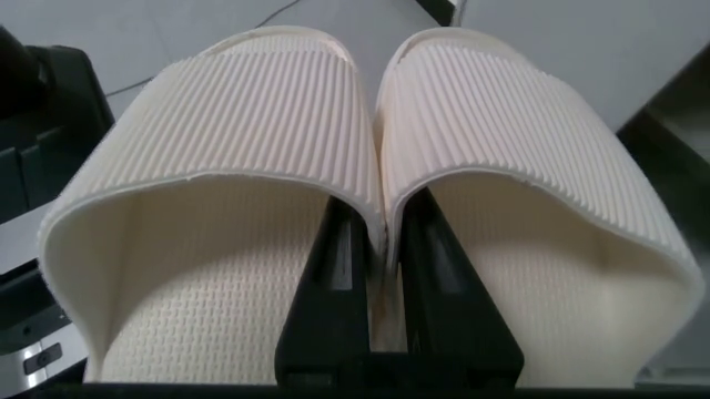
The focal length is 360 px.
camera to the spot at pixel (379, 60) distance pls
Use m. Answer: 0.845 meters
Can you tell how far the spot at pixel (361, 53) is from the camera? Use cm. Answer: 87.0 centimeters
